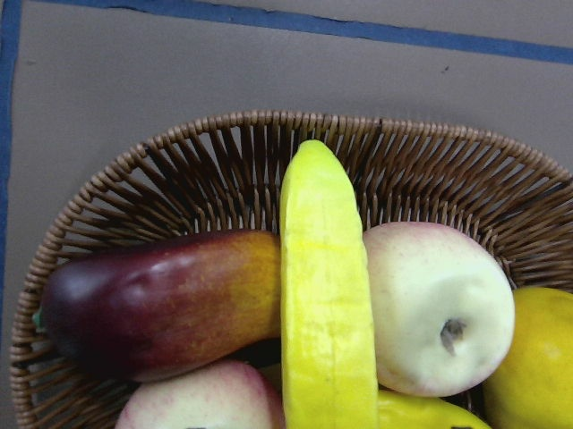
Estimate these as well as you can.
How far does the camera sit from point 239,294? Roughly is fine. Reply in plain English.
Measured from the camera, point 239,294 is 174 millimetres away.

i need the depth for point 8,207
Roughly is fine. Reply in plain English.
From the viewpoint of this photo, point 8,207 is 218 millimetres away.

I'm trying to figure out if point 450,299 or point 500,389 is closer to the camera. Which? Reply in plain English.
Comparing point 450,299 with point 500,389, the nearer to the camera is point 450,299.

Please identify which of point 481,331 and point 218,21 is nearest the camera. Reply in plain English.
From the camera's viewpoint, the closer of point 481,331 and point 218,21 is point 481,331.

